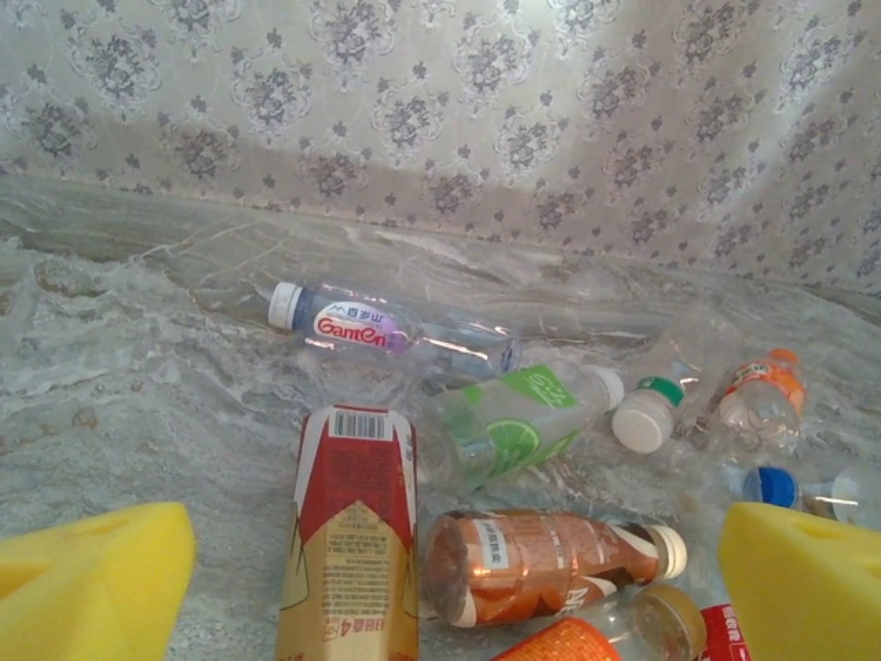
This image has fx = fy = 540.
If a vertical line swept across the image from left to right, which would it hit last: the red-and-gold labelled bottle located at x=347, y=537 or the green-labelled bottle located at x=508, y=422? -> the green-labelled bottle
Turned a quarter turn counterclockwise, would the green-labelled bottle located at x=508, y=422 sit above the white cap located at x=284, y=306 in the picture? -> yes
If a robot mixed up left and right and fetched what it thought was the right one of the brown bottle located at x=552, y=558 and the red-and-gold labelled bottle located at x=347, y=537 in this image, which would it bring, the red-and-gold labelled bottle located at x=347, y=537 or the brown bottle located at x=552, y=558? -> the red-and-gold labelled bottle
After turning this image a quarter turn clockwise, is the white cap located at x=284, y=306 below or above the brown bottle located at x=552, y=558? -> above
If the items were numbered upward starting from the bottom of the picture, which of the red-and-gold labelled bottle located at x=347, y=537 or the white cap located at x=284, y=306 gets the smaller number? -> the red-and-gold labelled bottle
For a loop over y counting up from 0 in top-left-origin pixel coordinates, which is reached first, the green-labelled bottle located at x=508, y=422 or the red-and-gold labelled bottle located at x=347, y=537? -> the green-labelled bottle
